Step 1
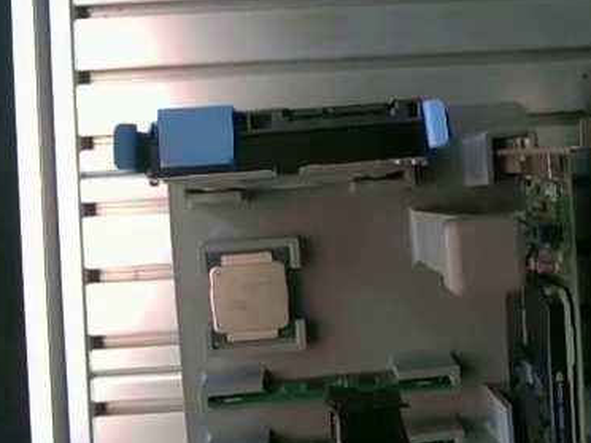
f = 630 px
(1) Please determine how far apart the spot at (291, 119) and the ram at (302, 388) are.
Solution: ~19.1cm.
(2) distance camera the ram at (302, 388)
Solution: ~36.2cm.
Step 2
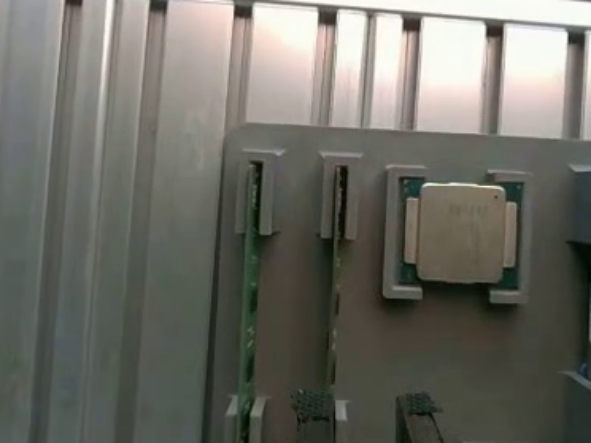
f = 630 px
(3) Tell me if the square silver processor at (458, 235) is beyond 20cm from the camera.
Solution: Yep.
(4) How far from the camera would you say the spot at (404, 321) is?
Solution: ~28.4cm.
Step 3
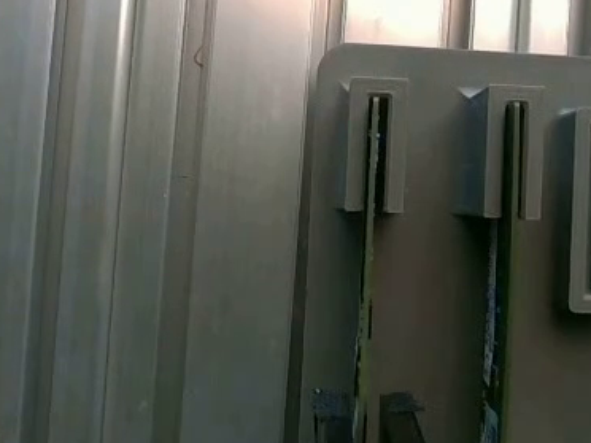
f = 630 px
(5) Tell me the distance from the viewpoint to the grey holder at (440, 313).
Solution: ~18.4cm.
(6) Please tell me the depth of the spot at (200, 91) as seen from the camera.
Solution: ~19.1cm.
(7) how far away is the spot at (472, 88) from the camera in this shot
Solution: ~18.2cm.
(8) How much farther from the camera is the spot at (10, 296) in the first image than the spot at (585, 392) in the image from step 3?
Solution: 106.7cm.
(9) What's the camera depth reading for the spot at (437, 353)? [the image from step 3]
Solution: ~18.4cm.
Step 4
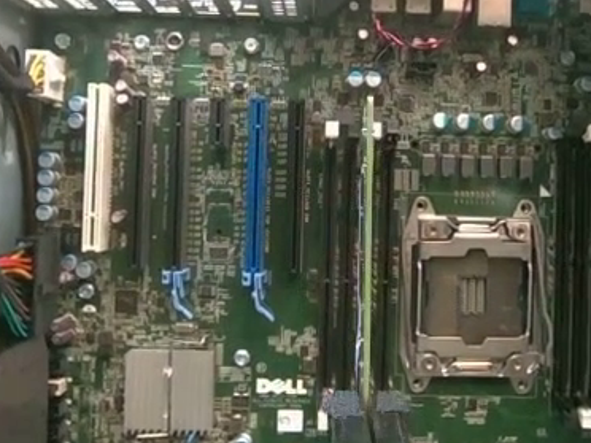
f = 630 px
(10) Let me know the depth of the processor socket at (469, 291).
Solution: ~33.2cm.
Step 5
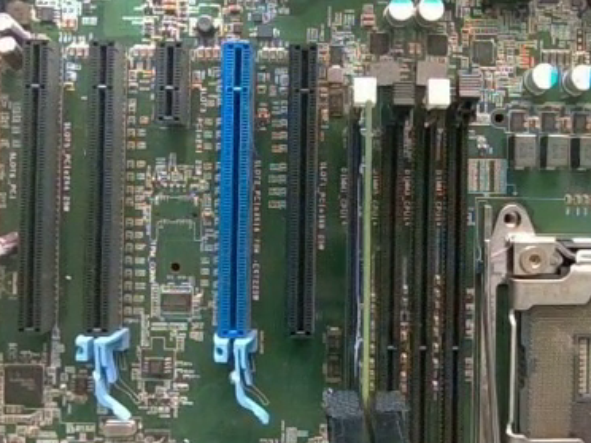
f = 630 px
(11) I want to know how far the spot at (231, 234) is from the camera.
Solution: ~19.6cm.
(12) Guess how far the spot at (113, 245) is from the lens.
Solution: ~19.7cm.
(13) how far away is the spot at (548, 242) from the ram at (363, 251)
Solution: ~6.0cm.
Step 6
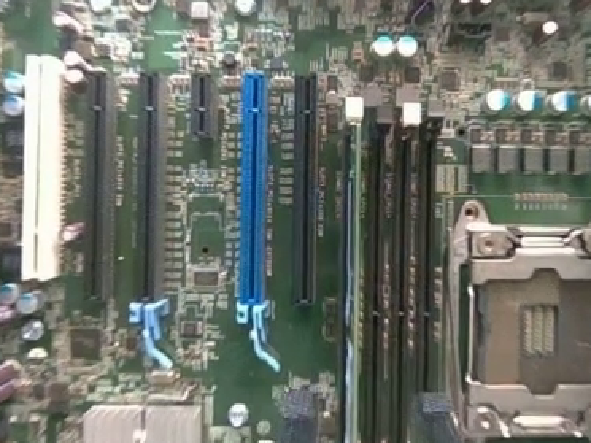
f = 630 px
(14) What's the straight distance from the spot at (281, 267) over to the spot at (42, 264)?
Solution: ~9.2cm.
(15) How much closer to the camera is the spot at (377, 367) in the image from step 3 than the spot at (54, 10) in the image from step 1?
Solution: 19.4cm.
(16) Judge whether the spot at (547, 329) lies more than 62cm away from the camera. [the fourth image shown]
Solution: Nope.
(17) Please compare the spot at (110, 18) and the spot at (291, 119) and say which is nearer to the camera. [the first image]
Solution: The spot at (291, 119).
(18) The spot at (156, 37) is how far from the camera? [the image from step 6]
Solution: ~25.4cm.
